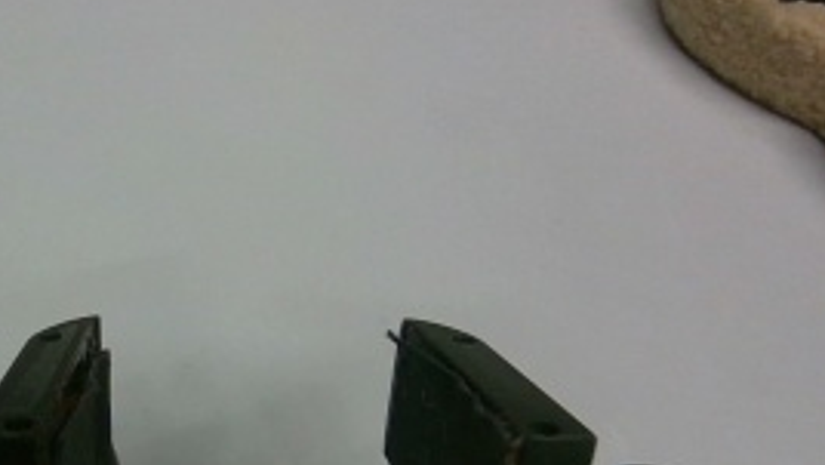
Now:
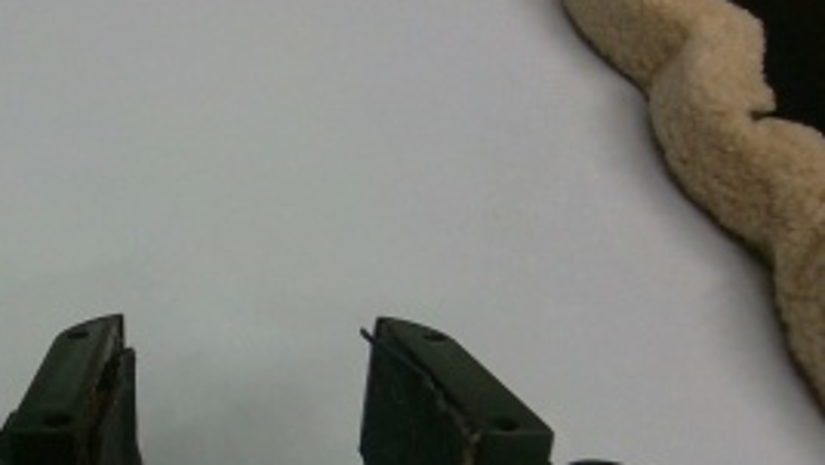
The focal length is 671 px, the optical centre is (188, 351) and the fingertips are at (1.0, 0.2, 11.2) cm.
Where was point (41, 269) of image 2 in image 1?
[55, 267]
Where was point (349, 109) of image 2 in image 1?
[402, 112]
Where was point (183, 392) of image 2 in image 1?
[199, 392]
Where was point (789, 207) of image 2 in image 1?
out of view
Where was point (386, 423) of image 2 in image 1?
[414, 426]
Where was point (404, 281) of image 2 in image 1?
[448, 283]
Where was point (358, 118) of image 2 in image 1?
[412, 121]
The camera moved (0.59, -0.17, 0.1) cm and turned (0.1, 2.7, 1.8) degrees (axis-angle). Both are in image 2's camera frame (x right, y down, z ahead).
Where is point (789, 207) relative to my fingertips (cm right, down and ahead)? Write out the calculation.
In image 1: out of view, so can't triangulate
Depth ≈ 19.2 cm
Right of the camera ≈ 17.4 cm
Down from the camera ≈ -4.2 cm
Offset = (right, down, depth) - fingertips = (17.4, -4.2, 19.2) - (1.0, 0.2, 11.2) = (16.4, -4.4, 8.0) cm
If I closed now, would that point be between the fingertips? no
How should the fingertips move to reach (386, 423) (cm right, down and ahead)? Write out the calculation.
In image 1: (414, 426)
Lens distortion: small
Without the rotation = (414, 426) rotated by (-0.1, -2.7, -1.8) degrees = (382, 420)
Parallax in x = 382 - 386 = -4 px, too small to triangulate
Depth ≈ 9.8 cm
Right of the camera = (x - centre x) · depth / focal length = (386 - 188) · 9.8 / 671 = 2.9 cm
Down from the camera = (y - centre y) · depth / focal length = (423 - 351) · 9.8 / 671 = 1.1 cm
Offset = (right, down, depth) - fingertips = (2.9, 1.1, 9.8) - (1.0, 0.2, 11.2) = (1.9, 0.9, -1.4) cm
If I closed now, would that point be between the fingertips? yes
